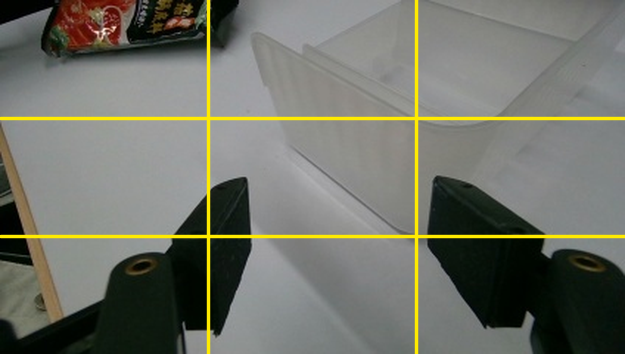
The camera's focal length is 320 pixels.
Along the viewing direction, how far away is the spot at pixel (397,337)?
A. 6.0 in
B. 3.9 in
A. 6.0 in
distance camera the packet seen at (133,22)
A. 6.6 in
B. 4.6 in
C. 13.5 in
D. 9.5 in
C. 13.5 in
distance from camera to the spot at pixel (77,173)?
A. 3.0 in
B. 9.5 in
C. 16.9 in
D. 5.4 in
B. 9.5 in
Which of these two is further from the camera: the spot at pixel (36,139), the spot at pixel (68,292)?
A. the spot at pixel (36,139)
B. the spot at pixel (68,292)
A. the spot at pixel (36,139)
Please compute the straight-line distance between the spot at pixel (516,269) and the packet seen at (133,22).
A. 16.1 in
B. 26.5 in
A. 16.1 in
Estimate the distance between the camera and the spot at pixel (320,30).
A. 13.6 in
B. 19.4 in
A. 13.6 in
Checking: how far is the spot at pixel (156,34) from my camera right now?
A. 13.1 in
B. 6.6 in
A. 13.1 in
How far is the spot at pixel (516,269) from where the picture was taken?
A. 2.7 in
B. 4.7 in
A. 2.7 in
